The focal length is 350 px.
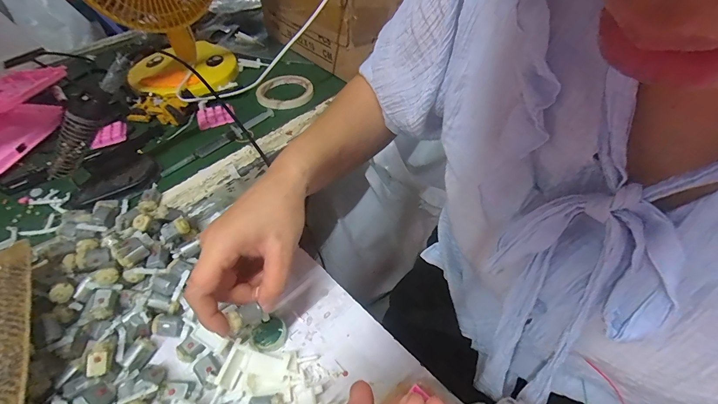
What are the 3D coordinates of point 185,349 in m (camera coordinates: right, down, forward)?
(-0.162, 0.138, 0.324)

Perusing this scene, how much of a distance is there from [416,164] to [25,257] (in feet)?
2.750

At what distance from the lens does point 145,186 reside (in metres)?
0.474

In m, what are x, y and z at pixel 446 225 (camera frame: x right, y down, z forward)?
(0.115, 0.031, 0.455)

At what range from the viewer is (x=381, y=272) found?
40.84 inches

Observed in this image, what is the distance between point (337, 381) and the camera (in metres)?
0.317

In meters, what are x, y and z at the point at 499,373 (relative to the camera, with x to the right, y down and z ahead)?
(0.123, 0.150, 0.303)

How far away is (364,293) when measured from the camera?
3.352 ft

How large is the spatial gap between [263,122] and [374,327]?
1.256ft

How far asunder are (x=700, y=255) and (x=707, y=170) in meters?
0.046

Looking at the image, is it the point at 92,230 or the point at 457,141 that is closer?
the point at 457,141

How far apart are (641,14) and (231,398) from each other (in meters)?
0.357

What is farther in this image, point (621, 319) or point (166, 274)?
point (166, 274)

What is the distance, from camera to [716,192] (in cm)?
16.4

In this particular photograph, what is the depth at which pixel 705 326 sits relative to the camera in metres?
0.183

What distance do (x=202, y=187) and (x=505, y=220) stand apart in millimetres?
380

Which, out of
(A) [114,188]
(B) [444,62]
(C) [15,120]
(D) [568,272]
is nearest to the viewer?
(D) [568,272]

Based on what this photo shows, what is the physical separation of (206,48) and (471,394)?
741mm

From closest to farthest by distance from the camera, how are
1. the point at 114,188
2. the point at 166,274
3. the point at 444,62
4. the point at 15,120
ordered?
the point at 444,62
the point at 166,274
the point at 114,188
the point at 15,120

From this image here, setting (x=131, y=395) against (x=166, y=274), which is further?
(x=166, y=274)

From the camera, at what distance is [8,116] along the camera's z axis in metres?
0.545

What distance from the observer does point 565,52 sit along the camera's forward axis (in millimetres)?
188

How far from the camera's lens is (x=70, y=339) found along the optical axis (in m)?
0.328
